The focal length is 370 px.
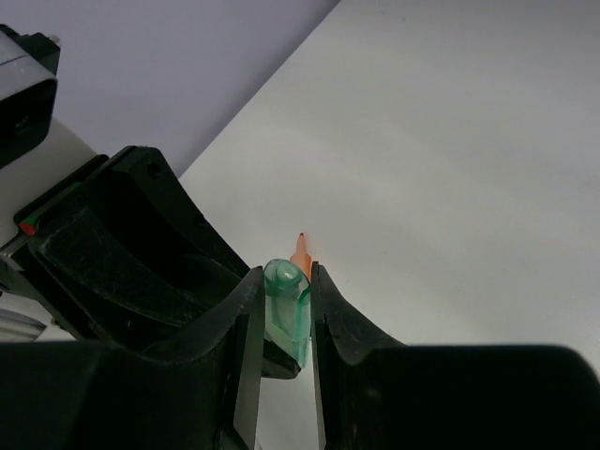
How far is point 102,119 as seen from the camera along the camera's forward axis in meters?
0.603

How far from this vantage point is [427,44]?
51.1 cm

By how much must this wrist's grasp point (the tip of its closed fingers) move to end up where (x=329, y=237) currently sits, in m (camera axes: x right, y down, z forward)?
(0.039, -0.007, 0.305)

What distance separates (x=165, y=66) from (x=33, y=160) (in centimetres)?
54.7

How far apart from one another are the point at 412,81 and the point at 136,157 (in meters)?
0.435

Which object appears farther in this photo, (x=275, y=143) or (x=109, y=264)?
(x=275, y=143)

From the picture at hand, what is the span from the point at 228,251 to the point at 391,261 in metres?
0.257

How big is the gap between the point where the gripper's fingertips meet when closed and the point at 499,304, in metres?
0.256

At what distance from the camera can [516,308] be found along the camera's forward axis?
12.47 inches

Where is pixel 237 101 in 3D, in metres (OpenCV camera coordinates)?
(-0.124, -0.243, 0.712)

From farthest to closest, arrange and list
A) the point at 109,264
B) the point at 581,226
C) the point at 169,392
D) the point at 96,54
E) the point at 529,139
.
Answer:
the point at 96,54, the point at 529,139, the point at 581,226, the point at 109,264, the point at 169,392

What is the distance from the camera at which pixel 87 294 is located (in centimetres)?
13.3

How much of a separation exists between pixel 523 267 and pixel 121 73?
2.021ft

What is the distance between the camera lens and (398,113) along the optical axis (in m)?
0.482

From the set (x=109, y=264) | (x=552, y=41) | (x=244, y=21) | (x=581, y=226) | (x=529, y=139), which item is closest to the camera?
(x=109, y=264)

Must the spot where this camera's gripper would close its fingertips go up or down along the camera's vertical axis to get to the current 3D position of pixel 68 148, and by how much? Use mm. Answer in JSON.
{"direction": "up", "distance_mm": 51}

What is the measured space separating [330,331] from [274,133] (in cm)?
55.2

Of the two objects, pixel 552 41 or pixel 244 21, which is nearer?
pixel 552 41

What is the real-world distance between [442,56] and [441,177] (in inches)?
7.48

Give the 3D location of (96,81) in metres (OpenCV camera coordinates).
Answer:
(-0.320, -0.228, 0.571)

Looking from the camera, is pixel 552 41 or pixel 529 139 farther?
pixel 552 41

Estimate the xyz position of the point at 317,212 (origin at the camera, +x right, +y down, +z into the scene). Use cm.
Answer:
(2.0, -2.0, 48.2)

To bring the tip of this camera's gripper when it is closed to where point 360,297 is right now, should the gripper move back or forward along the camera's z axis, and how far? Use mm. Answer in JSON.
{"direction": "forward", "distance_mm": 249}

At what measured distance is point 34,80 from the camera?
4.58 inches

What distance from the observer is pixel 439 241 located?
0.379 m

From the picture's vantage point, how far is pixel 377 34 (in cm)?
57.7

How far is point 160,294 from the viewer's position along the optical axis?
147mm
